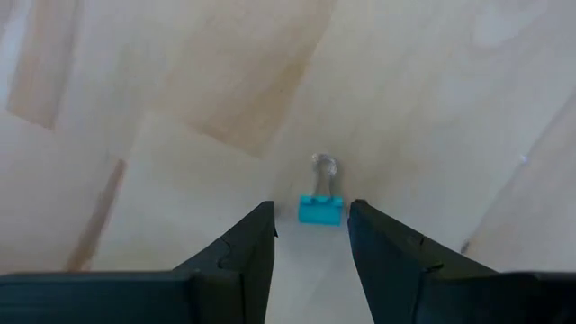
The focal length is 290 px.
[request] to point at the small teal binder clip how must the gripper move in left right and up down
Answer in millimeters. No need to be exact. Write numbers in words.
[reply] right by one millimetre, up by five millimetres
